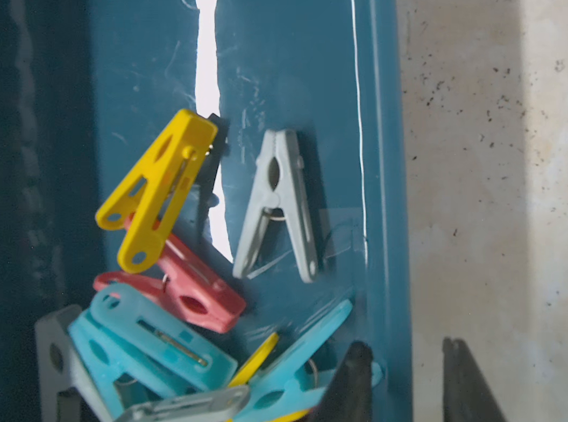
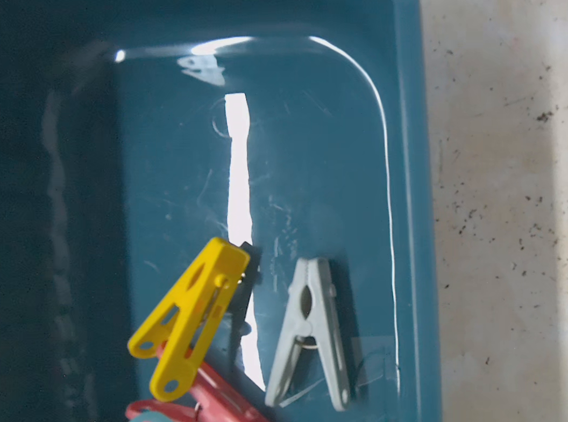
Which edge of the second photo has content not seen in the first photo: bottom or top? top
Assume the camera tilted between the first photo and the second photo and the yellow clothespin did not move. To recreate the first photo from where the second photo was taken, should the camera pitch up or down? down
